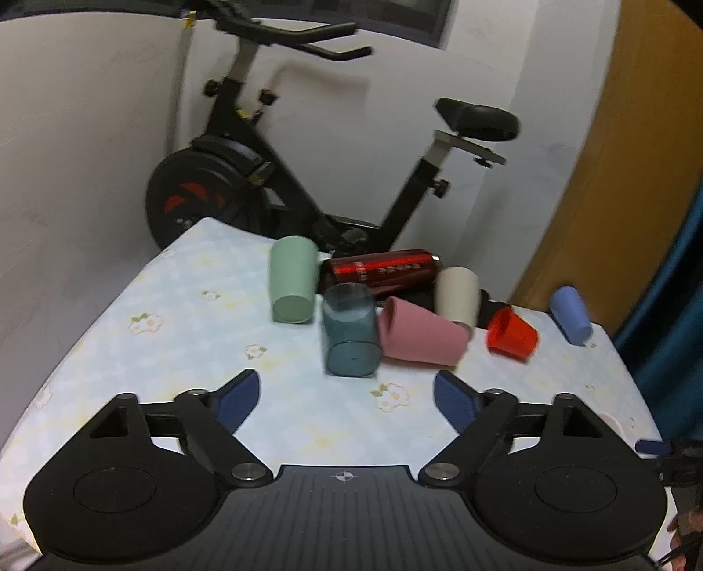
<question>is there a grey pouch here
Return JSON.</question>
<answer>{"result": false}</answer>
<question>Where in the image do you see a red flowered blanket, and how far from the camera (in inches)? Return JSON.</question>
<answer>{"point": null, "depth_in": null}</answer>
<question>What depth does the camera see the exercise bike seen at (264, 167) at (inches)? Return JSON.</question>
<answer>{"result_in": 32.0}</answer>
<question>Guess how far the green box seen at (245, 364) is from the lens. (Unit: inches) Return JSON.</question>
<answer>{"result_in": null}</answer>
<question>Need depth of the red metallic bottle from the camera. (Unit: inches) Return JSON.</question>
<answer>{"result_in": 17.6}</answer>
